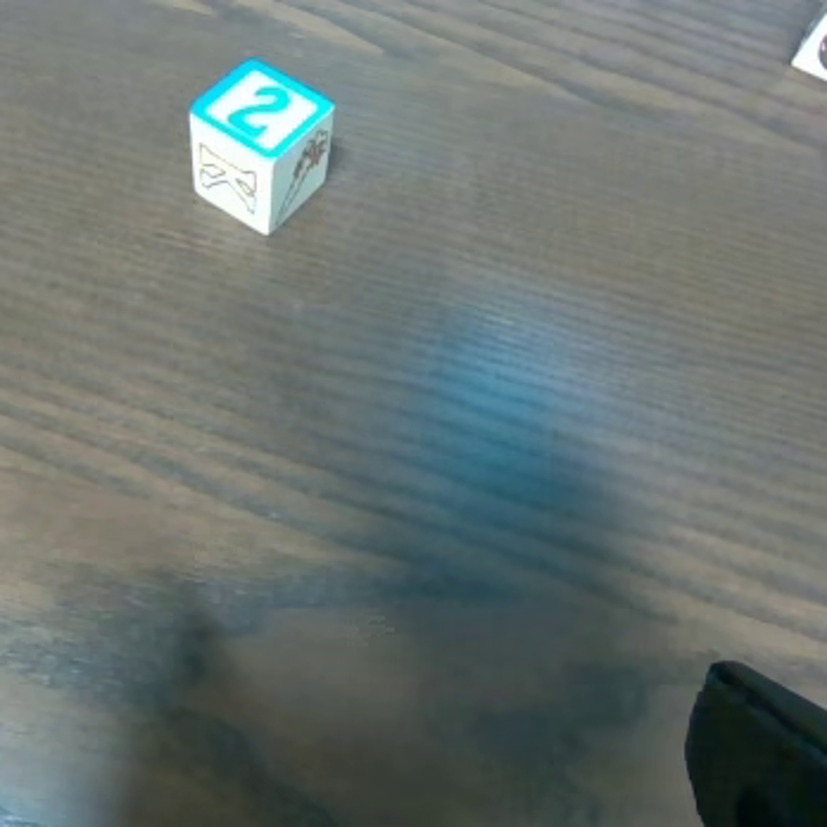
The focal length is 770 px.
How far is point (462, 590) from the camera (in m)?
0.186
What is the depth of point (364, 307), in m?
0.220
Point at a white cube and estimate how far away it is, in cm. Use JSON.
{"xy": [260, 120], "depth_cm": 20.6}
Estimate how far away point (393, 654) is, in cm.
17.7
